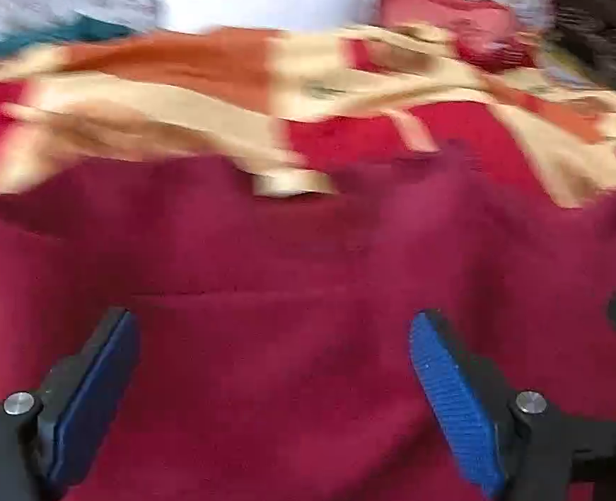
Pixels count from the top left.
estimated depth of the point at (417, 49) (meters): 0.49
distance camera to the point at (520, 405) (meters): 0.07
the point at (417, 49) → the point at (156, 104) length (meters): 0.33
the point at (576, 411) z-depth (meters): 0.21
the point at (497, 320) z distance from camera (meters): 0.24
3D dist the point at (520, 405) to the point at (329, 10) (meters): 0.75
